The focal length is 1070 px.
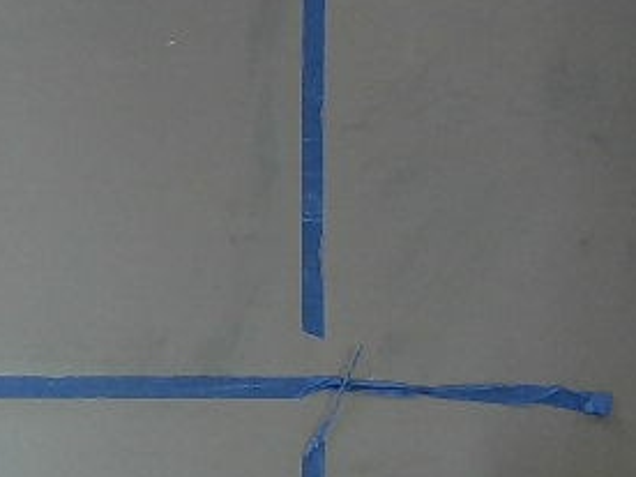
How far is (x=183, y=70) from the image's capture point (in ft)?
1.618

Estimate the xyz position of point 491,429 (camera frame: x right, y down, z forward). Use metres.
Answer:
(0.079, 0.088, 0.500)

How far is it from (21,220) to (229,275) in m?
0.099

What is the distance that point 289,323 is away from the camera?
49.2 cm

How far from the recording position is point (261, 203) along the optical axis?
1.620 feet

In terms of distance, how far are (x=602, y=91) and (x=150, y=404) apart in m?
0.251

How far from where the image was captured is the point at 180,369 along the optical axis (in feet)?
1.590

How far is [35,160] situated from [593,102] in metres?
0.256

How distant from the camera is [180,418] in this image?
19.02 inches

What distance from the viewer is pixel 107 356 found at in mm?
481

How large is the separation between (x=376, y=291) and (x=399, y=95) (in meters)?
0.090

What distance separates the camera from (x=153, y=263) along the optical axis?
19.13 inches

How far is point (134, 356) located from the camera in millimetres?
482

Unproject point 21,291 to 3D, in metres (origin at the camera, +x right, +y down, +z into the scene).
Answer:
(-0.135, 0.024, 0.478)

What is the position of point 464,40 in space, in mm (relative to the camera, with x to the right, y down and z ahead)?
(66, -90, 510)

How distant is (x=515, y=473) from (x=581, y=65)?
189 millimetres

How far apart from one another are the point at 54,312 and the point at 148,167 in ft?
0.261

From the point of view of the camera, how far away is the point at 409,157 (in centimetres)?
50.3
